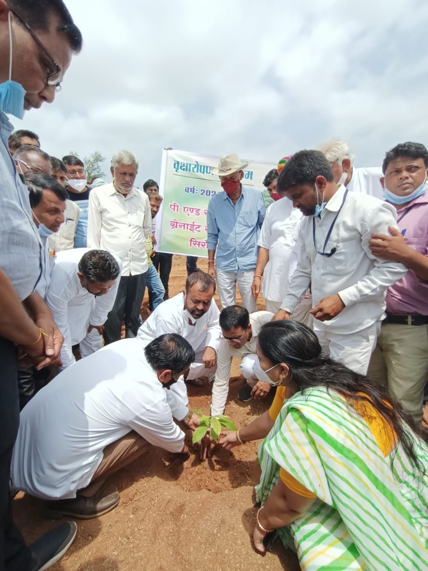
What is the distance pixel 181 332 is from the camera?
318 centimetres

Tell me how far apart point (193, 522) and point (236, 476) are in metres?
0.65

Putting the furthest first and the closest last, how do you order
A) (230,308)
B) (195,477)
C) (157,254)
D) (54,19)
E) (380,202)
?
(157,254), (230,308), (195,477), (380,202), (54,19)

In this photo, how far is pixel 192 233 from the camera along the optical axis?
5.86m

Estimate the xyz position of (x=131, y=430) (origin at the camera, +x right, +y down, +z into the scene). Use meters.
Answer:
(-0.56, 0.98, 2.10)

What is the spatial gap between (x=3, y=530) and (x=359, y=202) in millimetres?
2425

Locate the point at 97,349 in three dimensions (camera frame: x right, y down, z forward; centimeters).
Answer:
(-131, 71, 346)

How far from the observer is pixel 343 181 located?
9.77ft

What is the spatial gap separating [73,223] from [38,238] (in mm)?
3050

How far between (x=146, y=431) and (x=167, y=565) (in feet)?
2.27

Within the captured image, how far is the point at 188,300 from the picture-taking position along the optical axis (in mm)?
3044

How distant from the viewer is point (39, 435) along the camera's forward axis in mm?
1783

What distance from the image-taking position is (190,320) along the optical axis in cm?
317

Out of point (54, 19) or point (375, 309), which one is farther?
point (375, 309)

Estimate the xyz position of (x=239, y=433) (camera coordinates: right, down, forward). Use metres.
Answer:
(0.18, 1.05, 2.22)

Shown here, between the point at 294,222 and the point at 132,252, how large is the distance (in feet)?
6.41

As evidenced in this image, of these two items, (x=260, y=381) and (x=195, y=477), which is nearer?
(x=195, y=477)

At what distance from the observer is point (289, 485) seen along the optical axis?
1.42 metres

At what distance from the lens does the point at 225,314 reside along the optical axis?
2.91 meters

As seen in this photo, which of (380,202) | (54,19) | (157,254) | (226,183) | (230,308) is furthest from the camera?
(157,254)

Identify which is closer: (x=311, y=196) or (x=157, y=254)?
(x=311, y=196)

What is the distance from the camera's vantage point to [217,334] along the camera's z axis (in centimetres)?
340

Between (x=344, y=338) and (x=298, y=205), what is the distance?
0.98 m
